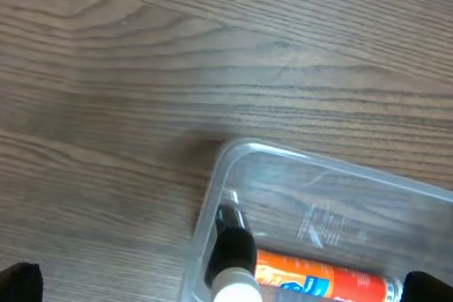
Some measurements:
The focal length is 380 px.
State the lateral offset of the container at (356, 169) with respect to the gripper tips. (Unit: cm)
12.1 centimeters to the right.
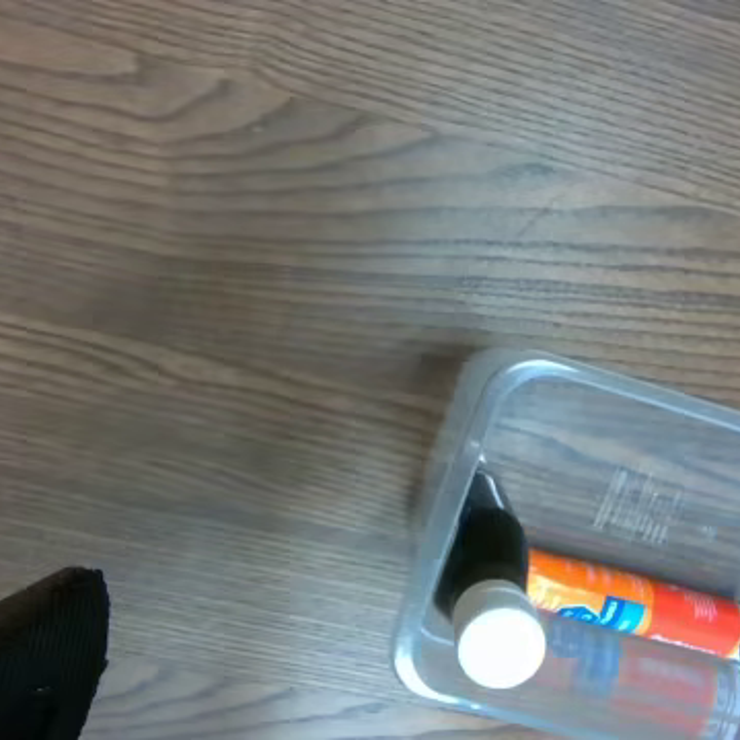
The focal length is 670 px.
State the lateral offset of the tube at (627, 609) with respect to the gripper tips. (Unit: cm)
9.7 centimeters to the right.
